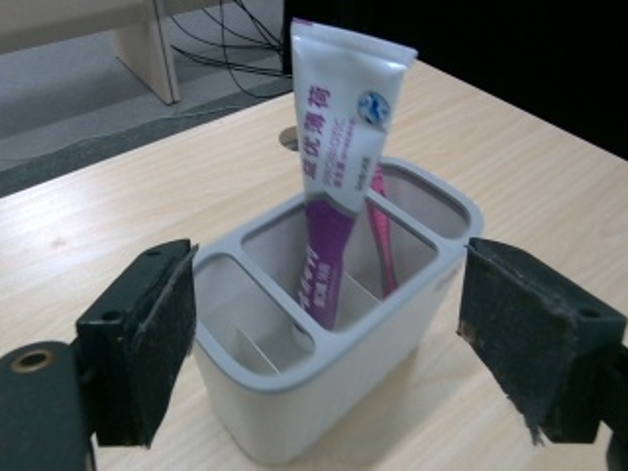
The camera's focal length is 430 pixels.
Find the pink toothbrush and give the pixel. (383, 236)
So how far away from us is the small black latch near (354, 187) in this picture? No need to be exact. Not in view.
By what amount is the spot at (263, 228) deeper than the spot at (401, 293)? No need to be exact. 3 cm.
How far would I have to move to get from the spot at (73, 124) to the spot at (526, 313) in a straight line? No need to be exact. 185 cm.
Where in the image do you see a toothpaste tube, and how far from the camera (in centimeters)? (342, 126), 17 cm
